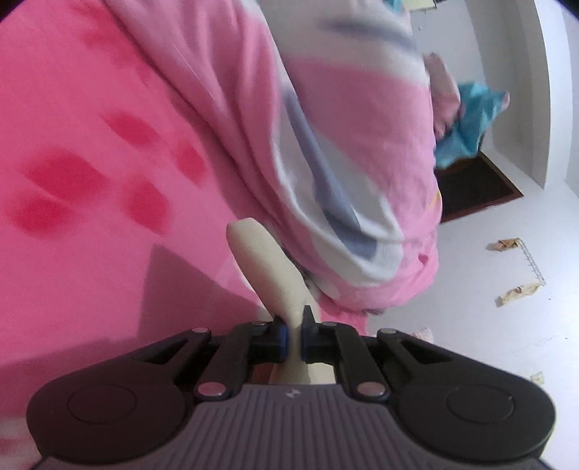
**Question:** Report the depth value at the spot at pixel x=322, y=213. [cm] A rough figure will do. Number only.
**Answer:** 32

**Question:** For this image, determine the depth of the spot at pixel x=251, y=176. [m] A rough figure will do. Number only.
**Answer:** 0.32

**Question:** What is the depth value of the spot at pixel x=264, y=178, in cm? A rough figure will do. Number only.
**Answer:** 31

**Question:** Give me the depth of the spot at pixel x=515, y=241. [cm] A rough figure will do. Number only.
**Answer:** 149

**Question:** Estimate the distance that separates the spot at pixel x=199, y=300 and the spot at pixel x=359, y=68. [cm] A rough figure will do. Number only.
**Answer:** 30

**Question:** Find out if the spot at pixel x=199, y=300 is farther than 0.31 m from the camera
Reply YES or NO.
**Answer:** NO

